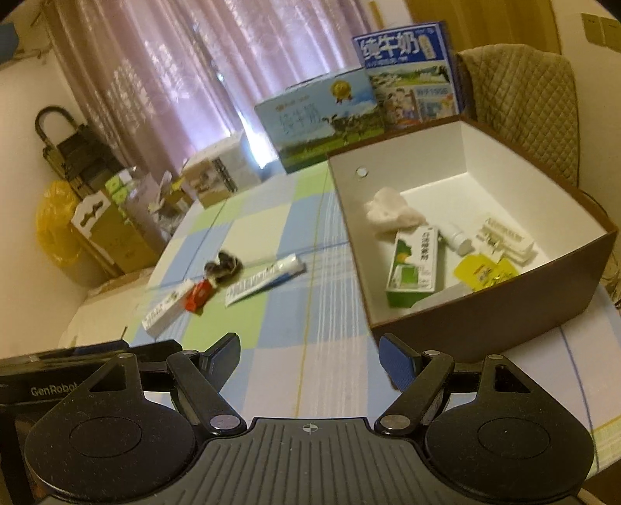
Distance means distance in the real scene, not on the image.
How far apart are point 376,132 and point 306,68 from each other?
3.240 feet

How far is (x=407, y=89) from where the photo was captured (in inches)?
22.30

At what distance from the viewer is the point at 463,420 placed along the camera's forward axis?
53mm

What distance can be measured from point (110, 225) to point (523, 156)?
1472mm

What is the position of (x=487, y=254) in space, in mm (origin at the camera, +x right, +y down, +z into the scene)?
(221, -18, 316)

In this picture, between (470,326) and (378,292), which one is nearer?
(470,326)

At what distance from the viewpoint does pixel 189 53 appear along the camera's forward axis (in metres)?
1.17

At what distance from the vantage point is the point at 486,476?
36 mm

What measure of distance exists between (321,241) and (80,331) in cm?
146.4

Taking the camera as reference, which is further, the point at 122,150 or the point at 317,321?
the point at 122,150

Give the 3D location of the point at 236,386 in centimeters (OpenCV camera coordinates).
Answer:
(-9.1, 14.4, 33.0)

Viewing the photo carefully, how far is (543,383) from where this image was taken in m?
0.19

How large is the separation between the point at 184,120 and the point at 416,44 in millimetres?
1471

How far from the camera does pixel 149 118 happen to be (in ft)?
4.74

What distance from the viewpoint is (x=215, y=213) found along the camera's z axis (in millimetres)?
713

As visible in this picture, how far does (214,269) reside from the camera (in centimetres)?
47.1

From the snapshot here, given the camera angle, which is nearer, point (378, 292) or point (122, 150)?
point (378, 292)

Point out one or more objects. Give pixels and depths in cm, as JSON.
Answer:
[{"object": "red packet", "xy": [196, 295], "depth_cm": 45.8}, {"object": "white pack", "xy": [507, 239], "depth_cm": 29.2}, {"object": "white carton", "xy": [167, 309], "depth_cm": 45.9}, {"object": "yellow packet", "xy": [483, 272], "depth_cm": 28.5}, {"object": "quilted chair", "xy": [524, 105], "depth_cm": 54.5}, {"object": "white cloth", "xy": [390, 211], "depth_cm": 36.4}]
